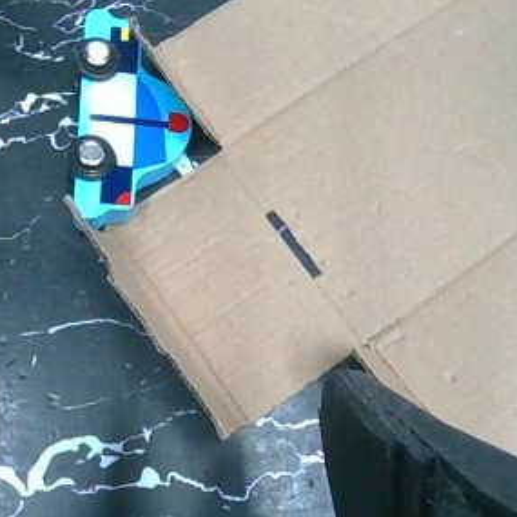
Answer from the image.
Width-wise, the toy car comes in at 4.0 cm.
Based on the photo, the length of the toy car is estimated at 6.8 cm.
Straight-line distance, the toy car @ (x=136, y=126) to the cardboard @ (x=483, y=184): 13.4 cm.
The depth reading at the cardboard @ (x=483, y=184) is 27.2 cm.
